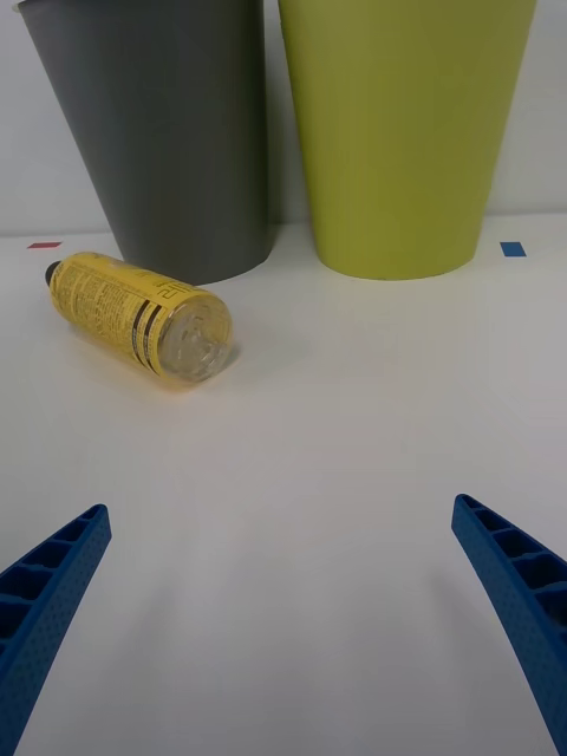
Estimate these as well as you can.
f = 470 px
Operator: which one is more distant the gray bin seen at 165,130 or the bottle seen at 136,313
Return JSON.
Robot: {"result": "gray bin"}
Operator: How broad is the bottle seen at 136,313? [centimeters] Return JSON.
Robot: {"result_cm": 6.3}
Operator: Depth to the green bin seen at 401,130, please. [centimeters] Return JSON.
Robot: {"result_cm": 33.7}
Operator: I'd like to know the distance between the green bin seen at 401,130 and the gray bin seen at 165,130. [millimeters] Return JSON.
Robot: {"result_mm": 181}
